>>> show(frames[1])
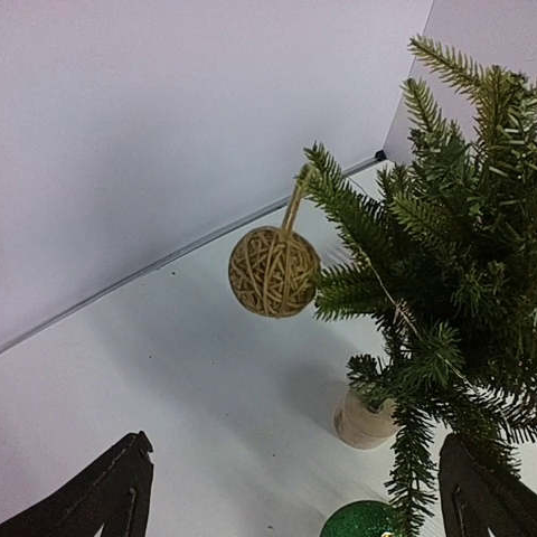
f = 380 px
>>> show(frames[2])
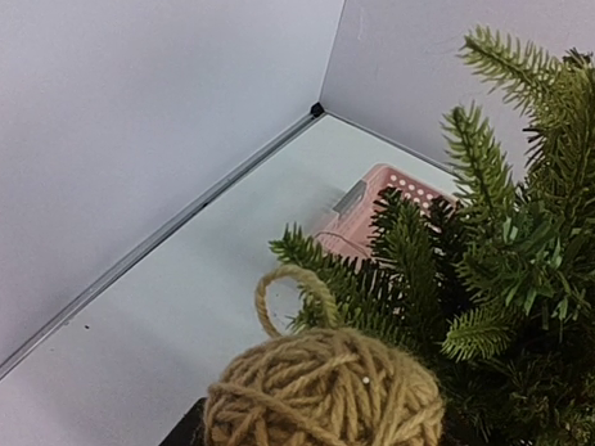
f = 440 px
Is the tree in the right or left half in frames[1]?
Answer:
right
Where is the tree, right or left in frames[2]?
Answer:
right
